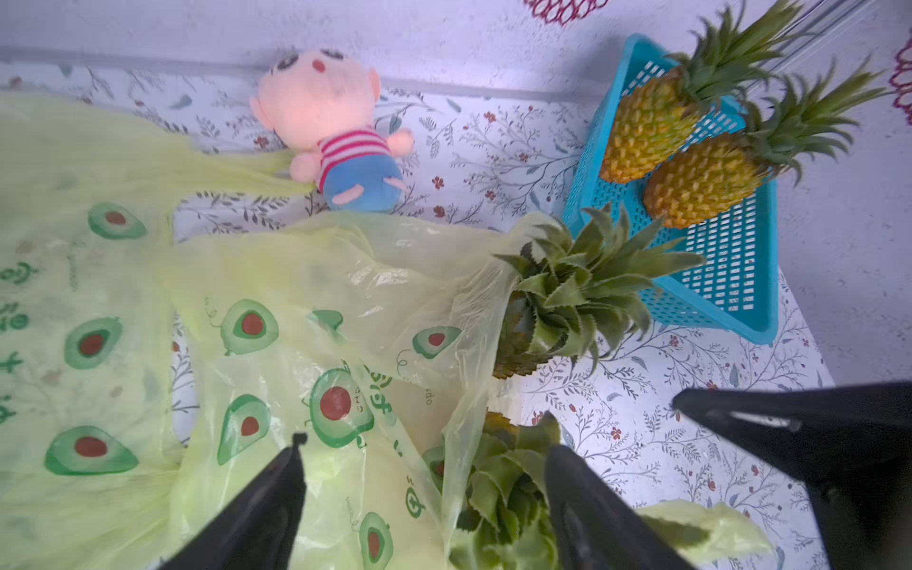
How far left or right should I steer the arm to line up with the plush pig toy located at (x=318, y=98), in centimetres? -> 10.0 cm left, roughly.
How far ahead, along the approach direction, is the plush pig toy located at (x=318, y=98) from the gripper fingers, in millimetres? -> Approx. 252 mm.
